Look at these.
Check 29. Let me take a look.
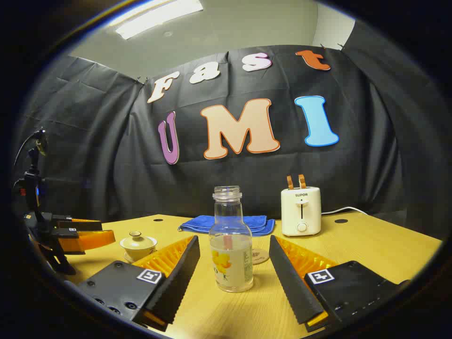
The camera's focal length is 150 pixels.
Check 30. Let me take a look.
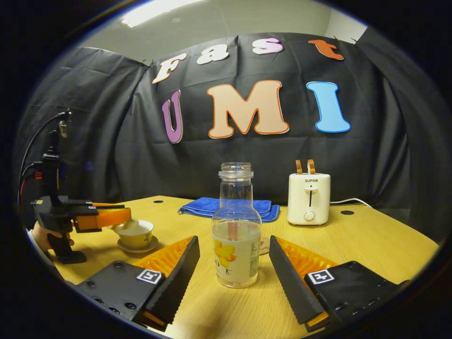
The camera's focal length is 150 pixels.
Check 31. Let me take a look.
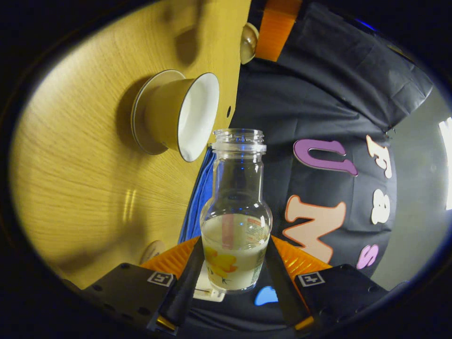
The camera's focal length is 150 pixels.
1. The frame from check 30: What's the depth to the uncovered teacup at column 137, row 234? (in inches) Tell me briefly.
Around 8.1 inches.
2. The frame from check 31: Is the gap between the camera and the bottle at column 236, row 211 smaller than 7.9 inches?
Yes.
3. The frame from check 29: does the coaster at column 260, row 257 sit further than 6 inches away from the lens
Yes.
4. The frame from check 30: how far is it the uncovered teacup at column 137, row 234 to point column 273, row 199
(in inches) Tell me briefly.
Straight line: 20.5 inches.
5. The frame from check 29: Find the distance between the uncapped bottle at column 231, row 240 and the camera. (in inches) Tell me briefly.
6.0 inches, roughly.
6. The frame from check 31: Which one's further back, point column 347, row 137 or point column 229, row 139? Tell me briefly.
Point column 347, row 137 is farther.
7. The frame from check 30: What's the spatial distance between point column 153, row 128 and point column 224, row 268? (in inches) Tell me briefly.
The distance is about 35.8 inches.
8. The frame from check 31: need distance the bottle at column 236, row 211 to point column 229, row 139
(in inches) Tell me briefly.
Around 2.0 inches, point to point.
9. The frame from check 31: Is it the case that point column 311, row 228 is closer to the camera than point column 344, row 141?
Yes.
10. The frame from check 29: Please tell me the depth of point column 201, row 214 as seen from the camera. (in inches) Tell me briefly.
28.5 inches, roughly.
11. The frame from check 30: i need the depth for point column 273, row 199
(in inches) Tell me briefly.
It's 23.1 inches away.
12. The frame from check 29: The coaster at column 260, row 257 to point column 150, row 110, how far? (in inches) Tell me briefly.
approx 44.8 inches
